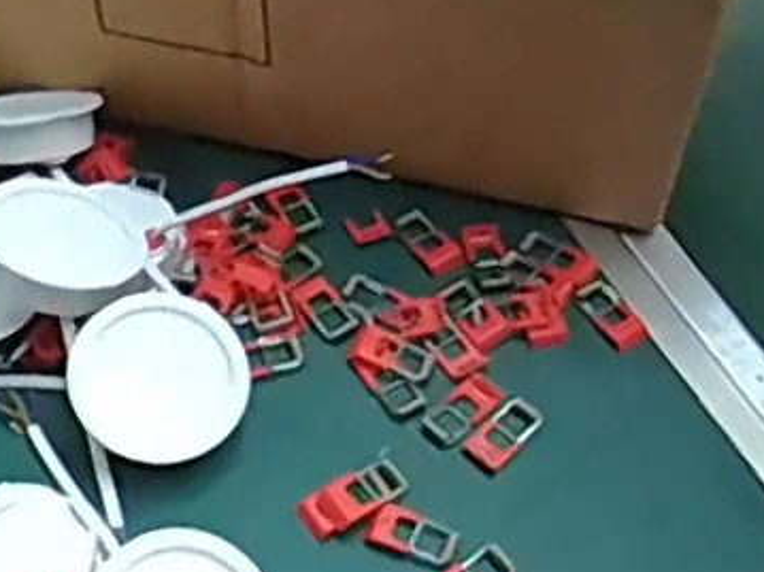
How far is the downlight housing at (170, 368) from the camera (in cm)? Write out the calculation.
Edge pixels: (65, 379), (251, 379)
Physical span ≈ 7.8 cm
Apparent span = 251 - 65 = 186 px
Focal length ≈ 1310 px
Depth = focal length * physical span / apparent span = 1310 * 7.8 / 186 = 54.9 cm
